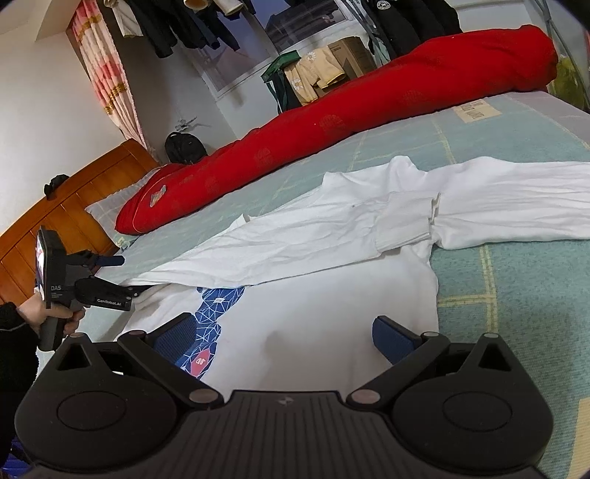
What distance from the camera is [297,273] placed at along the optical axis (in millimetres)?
234

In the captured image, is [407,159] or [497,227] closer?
[497,227]

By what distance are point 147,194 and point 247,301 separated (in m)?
1.069

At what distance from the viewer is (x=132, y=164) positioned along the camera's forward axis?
4.892 ft

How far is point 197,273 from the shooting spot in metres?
0.318

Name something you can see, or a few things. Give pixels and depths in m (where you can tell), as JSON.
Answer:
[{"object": "dark sleeve", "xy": [18, 356]}, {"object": "cuff", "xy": [405, 217], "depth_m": 0.206}, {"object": "long red bolster", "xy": [368, 110], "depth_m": 0.494}, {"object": "bed", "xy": [516, 301], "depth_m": 0.111}]

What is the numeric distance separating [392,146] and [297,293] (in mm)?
313

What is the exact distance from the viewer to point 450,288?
148 millimetres

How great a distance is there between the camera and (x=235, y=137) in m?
2.493

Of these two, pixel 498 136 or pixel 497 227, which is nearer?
pixel 497 227

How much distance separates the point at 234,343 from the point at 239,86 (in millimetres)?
2564

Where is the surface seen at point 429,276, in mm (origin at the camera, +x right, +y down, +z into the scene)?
(88, 14, 154)

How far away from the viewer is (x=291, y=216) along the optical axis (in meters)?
0.332

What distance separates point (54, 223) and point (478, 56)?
5.746 ft

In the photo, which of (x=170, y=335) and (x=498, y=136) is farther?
(x=498, y=136)

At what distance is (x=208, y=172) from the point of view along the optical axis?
2.488 ft

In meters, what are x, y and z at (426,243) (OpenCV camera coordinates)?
(0.097, -0.007, 0.173)

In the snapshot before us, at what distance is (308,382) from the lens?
14.5 cm
